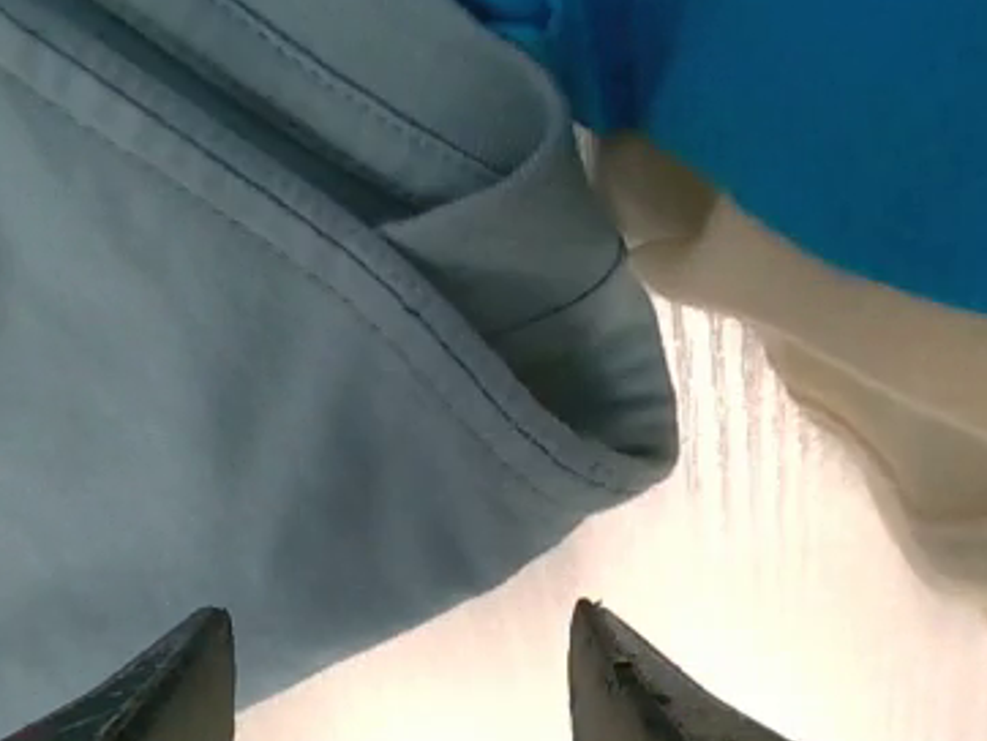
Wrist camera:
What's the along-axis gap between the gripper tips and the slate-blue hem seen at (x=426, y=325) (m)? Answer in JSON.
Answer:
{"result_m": 0.030}
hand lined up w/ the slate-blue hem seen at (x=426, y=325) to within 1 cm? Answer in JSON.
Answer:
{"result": false}
